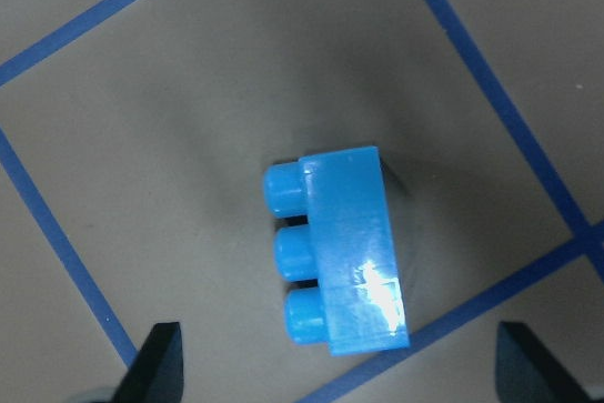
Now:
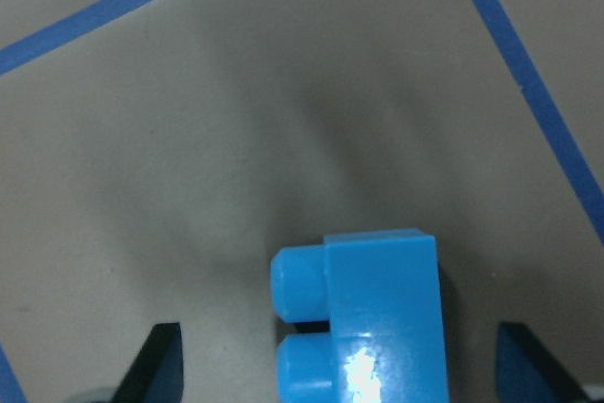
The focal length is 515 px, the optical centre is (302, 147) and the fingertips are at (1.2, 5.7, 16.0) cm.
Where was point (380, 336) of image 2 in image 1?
[344, 221]
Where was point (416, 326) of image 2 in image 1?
[370, 212]
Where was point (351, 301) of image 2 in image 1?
[322, 200]
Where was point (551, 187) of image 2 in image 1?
[474, 104]
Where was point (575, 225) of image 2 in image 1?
[495, 133]
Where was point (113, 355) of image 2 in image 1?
[157, 254]
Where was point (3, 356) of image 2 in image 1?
[80, 262]
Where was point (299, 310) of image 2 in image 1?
[285, 207]
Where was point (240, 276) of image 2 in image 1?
[244, 190]
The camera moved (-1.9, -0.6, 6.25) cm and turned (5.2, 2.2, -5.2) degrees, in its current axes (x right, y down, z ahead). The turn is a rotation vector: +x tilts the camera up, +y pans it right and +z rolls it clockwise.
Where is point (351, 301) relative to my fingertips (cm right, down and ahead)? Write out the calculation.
Same point in image 1: (322, 200)
Lens distortion: small
Without the rotation = (322, 200) rotated by (-5.2, -2.2, 5.2) degrees = (295, 248)
Shift in x = 295 - 351 = -56 px
Pixels from centre = 295 - 302 = -7 px
Depth = (focal length * move right - pixels from centre * move ahead) / shift = (515 * (-1.9) - (-7) * 6.25) / (-56) = (-978.5 - (-43.75)) / (-56) = -934.75 / (-56) = 16.7 cm
Right of the camera = (x - centre x) * depth / focal length = (351 - 302) * 16.7 / 515 = 1.6 cm
Down from the camera = (y - centre y) * depth / focal length = (301 - 147) * 16.7 / 515 = 5.0 cm
Offset = (right, down, depth) - fingertips = (1.6, 5.0, 16.7) - (1.2, 5.7, 16.0) = (0.4, -0.7, 0.7) cm
Would closing now pinch that exact spot? maybe
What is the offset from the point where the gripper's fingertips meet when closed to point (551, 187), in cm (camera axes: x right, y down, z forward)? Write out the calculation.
Same point in image 1: (474, 104)
Lens distortion: small
Without the rotation = (474, 104) rotated by (-5.2, -2.2, 5.2) degrees = (453, 166)
Shift in x = 453 - 551 = -98 px
Pixels from centre = 453 - 302 = 151 px
Depth = (focal length * move right - pixels from centre * move ahead) / shift = (515 * (-1.9) - 151 * 6.25) / (-98) = (-978.5 - 943.75) / (-98) = -1922.25 / (-98) = 19.6 cm
Right of the camera = (x - centre x) * depth / focal length = (551 - 302) * 19.6 / 515 = 9.5 cm
Down from the camera = (y - centre y) * depth / focal length = (187 - 147) * 19.6 / 515 = 1.5 cm
Offset = (right, down, depth) - fingertips = (9.5, 1.5, 19.6) - (1.2, 5.7, 16.0) = (8.3, -4.2, 3.6) cm
Would closing now pinch that exact spot? no
